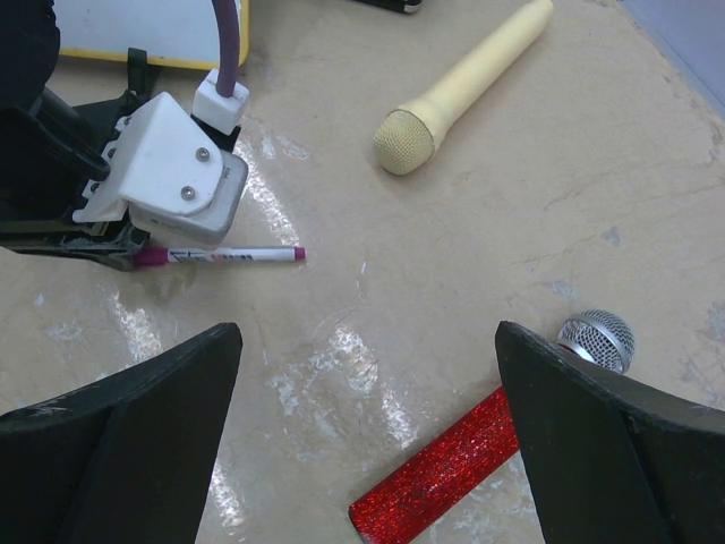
Locate a red glitter microphone and estimate the distance from the camera (centimetres).
Answer: (446, 470), 28.2 centimeters
